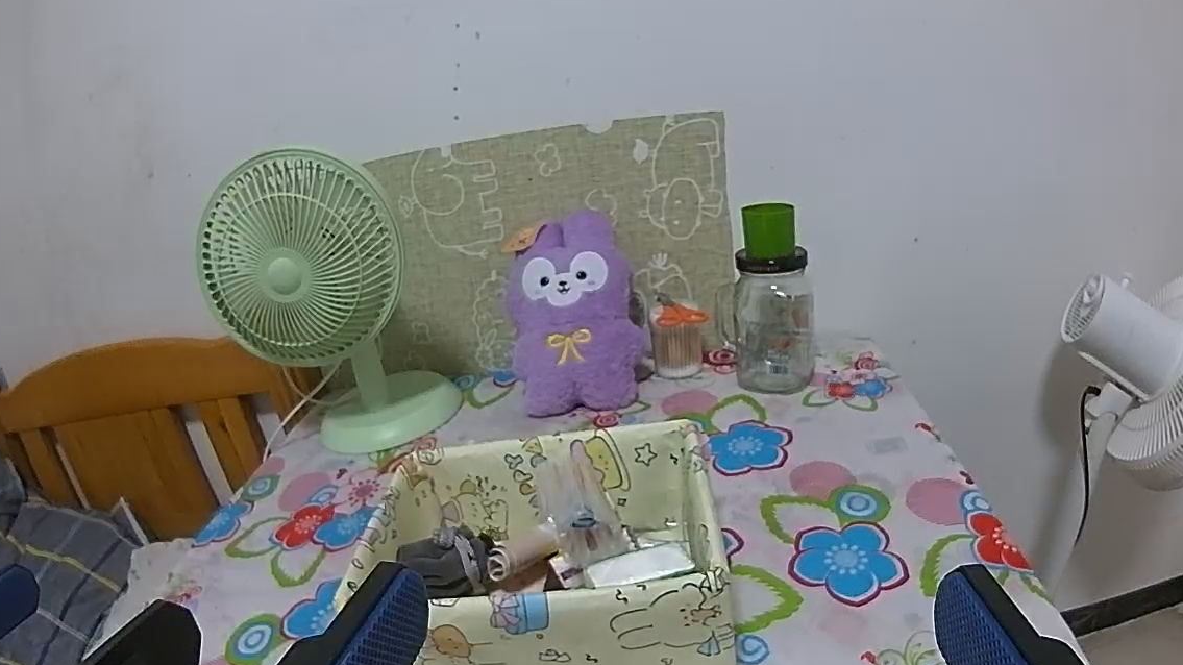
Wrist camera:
Q1. Would a 20 centimetres slot accommodate the purple plush toy widthwise? Yes or no?
A1. yes

Q2. How far is the green desk fan at pixel (x=299, y=242) away from the box at pixel (x=659, y=642), in centimeters? Leave out the unit.
A2. 45

Q3. How far is the green desk fan from me, looking through this camera, in centimeters? Leave out the unit.
A3. 48

Q4. How far is the box from where the picture was taken, in centimeters? Leave out the unit.
A4. 29

